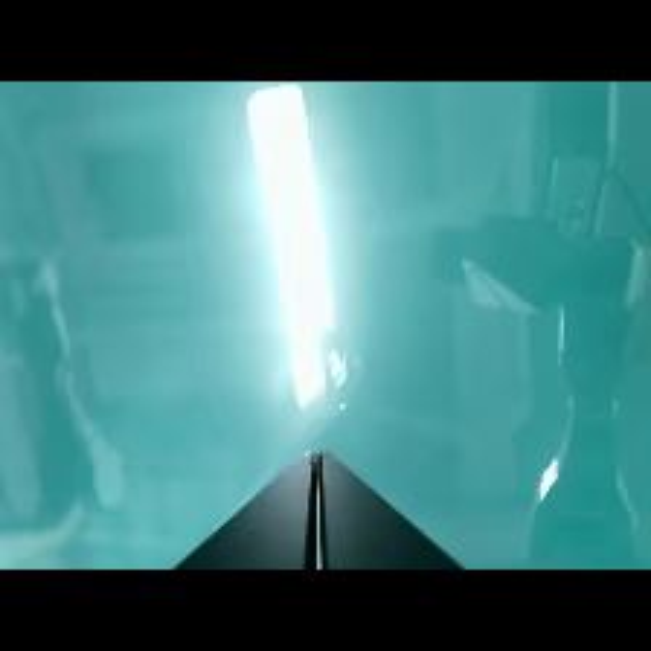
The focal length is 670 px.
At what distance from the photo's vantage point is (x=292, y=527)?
0.14 m

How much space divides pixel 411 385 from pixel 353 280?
0.190ft

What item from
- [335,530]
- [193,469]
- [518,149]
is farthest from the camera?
[193,469]

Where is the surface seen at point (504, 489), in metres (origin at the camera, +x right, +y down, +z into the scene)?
(0.108, 0.062, 0.325)

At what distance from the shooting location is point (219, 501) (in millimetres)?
382

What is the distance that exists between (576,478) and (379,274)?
0.435 ft

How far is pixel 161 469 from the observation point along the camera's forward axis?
387mm

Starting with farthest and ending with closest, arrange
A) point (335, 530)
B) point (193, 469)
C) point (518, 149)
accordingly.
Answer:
point (193, 469) > point (518, 149) > point (335, 530)

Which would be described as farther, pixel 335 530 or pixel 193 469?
pixel 193 469

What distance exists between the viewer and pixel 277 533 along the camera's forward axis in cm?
14.1

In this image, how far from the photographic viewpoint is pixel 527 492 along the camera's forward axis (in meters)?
0.32

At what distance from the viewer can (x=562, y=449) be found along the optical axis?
30.9cm

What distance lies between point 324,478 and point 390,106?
0.18 metres

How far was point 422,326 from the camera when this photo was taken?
30.9cm

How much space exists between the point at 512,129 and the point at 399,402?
0.433 feet

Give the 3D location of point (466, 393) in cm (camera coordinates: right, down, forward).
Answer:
(8.7, 1.5, 31.4)

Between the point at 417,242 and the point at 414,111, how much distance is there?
5.5 cm

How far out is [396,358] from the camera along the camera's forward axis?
0.32 m

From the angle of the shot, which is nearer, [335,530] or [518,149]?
[335,530]

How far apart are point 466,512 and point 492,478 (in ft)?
0.08

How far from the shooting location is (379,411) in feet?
1.09

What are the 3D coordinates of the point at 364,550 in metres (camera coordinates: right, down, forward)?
(0.016, 0.038, 0.132)

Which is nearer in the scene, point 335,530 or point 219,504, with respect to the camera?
point 335,530
